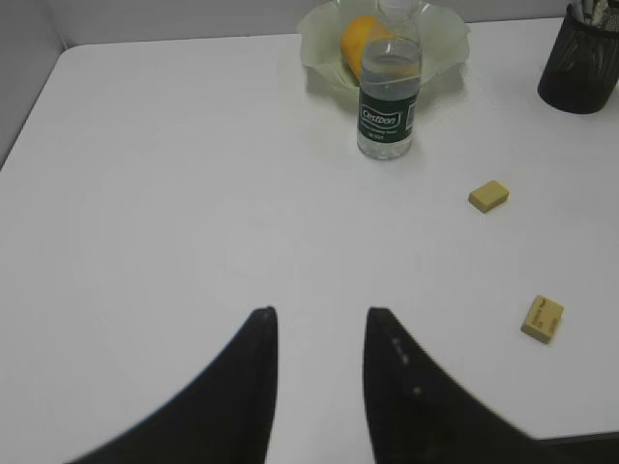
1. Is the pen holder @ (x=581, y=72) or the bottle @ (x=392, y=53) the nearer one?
bottle
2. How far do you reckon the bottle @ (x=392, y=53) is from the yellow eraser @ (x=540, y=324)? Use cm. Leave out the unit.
25.6
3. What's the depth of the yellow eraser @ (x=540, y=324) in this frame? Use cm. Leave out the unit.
36.4
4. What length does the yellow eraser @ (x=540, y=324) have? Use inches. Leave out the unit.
1.3
